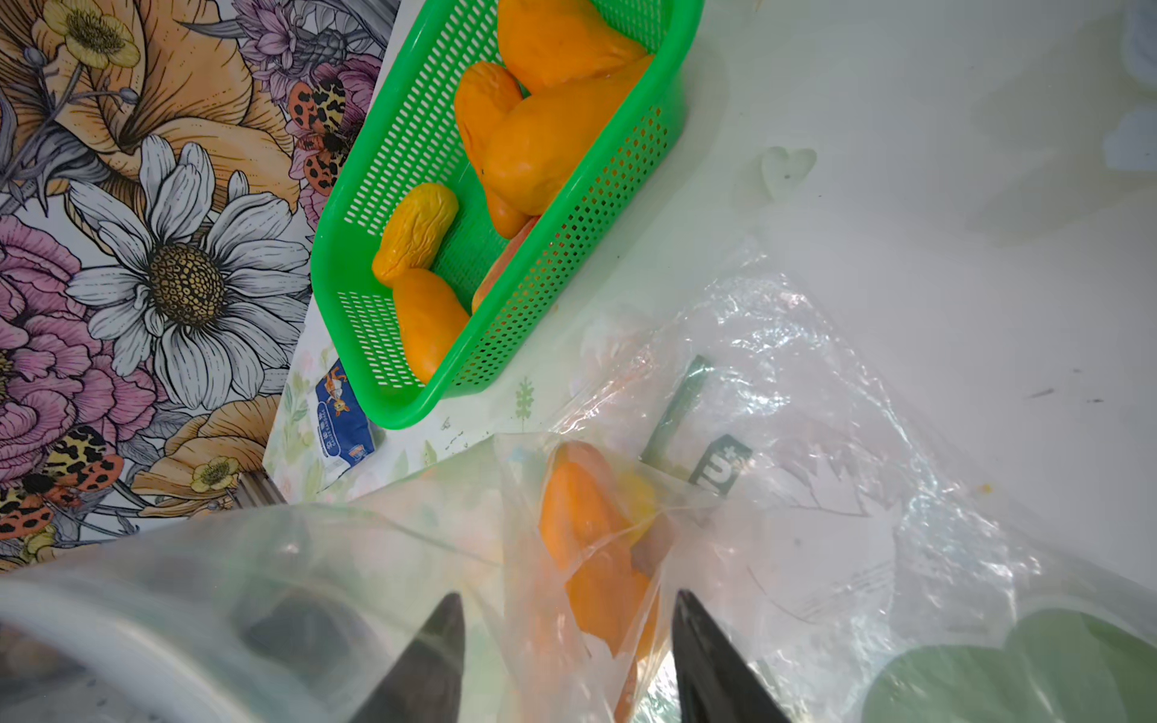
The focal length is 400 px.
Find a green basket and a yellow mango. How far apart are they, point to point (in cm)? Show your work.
Green basket: pixel (407, 149), depth ≈ 41.1 cm
Yellow mango: pixel (423, 214), depth ≈ 41.4 cm
Offset in the image plane ≈ 6.3 cm
Depth offset = 41.4 - 41.1 = 0.3 cm
Distance = √(offset in the image plane² + depth offset²) = √(6.3² + 0.3²) = 6.3 cm
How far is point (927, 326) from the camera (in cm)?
23.0
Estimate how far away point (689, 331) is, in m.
0.302
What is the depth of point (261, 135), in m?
0.545
